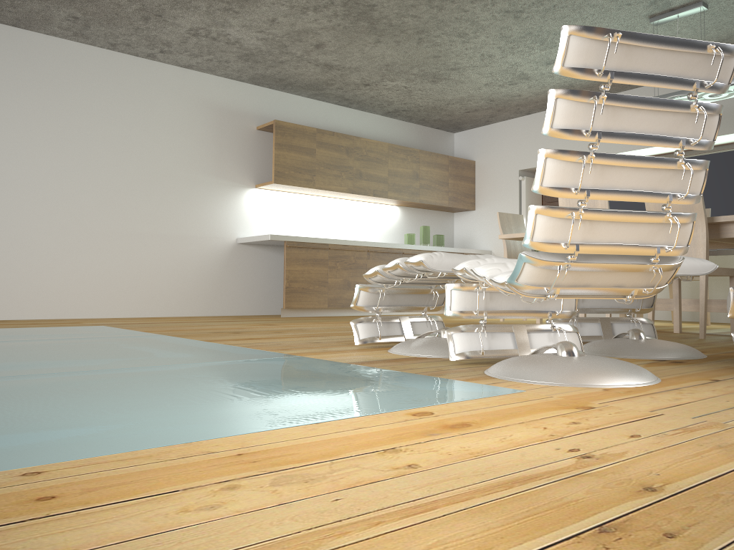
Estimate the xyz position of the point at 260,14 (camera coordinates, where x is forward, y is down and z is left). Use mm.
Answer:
(5036, -1914, 844)

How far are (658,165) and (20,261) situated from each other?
5.10m

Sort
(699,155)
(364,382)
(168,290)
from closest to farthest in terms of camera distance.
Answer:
(364,382)
(168,290)
(699,155)

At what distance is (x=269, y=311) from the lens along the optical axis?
679 centimetres

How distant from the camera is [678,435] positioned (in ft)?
4.00

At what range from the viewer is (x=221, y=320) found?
5.50 metres

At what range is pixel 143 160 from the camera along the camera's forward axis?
5.98 metres

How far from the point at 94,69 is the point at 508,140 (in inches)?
190

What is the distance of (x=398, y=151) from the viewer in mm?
7561

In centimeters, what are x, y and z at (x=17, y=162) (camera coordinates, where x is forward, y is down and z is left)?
(530, -78, 292)

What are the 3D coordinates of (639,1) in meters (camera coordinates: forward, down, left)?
(4.75, -1.90, -2.03)

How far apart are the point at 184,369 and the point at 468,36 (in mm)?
4263

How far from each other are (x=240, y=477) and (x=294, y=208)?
20.4 ft

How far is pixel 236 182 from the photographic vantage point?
6.60 metres

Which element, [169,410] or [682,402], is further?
[682,402]

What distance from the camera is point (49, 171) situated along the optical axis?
5459mm

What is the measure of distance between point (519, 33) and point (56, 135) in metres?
4.06

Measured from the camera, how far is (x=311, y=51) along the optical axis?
5798 mm

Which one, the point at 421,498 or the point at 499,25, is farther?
the point at 499,25

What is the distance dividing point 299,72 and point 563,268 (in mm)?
5050

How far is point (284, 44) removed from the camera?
565 cm

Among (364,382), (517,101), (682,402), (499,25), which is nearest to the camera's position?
(682,402)

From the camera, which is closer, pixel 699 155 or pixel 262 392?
pixel 262 392
